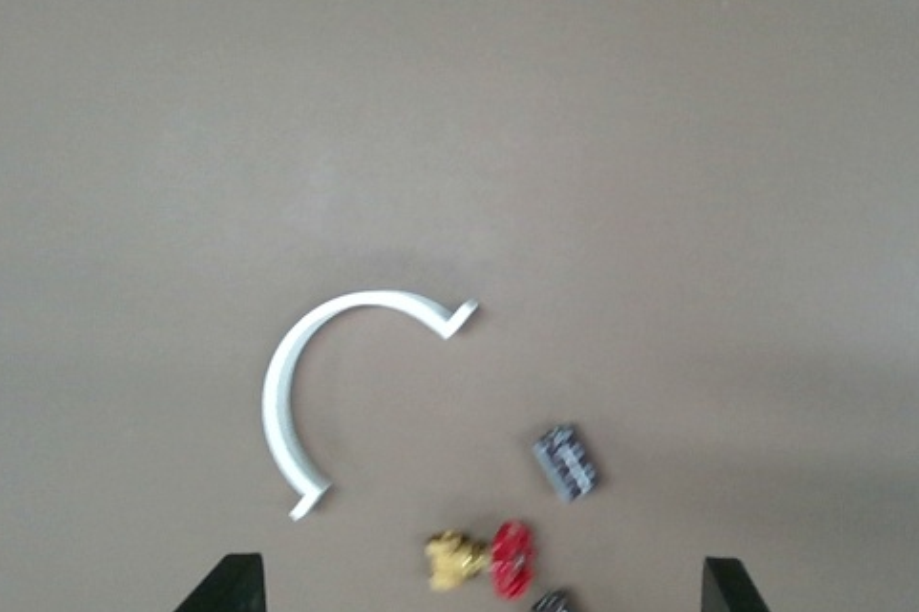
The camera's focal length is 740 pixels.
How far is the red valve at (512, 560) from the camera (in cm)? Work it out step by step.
True size ≈ 5.0 cm
Opposite edges: (512, 521), (512, 597)
Size in the image = 597 − 521 = 76 px
Depth = focal length × true size / size in the image = 740 × 5.0 / 76 = 48.7 cm
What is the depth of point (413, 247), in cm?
54.2
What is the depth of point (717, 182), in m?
0.519
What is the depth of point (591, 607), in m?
0.540
